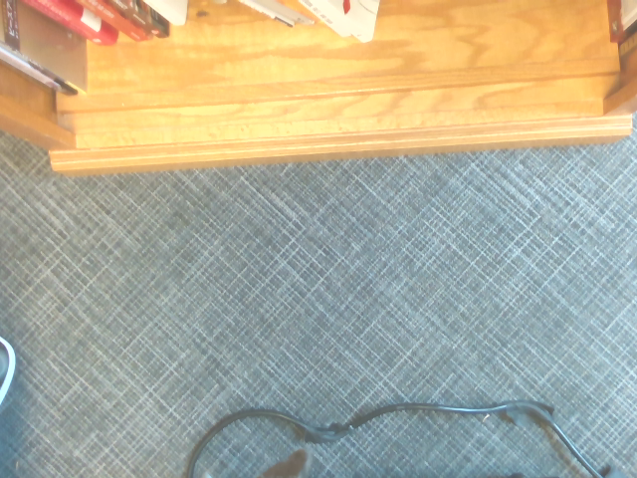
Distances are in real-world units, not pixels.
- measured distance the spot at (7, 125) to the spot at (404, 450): 741 mm
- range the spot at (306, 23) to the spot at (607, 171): 523 mm
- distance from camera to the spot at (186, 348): 975 mm
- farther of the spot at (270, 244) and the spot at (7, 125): The spot at (270, 244)
